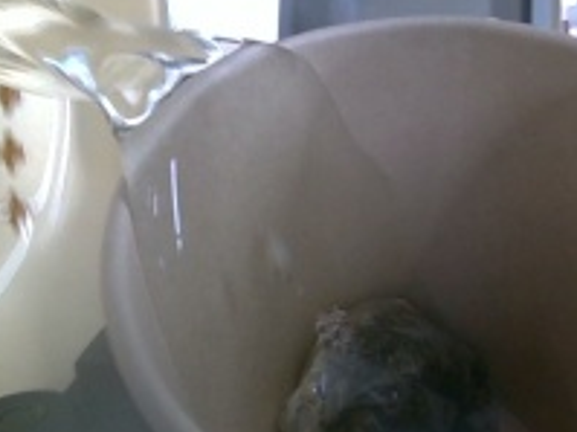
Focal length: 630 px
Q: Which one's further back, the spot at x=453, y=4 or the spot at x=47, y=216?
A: the spot at x=453, y=4
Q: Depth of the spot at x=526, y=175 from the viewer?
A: 10.3 centimeters
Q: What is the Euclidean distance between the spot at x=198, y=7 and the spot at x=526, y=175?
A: 30.5 centimeters
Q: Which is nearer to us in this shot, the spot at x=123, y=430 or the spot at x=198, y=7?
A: the spot at x=123, y=430
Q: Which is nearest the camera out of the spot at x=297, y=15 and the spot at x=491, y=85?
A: the spot at x=491, y=85
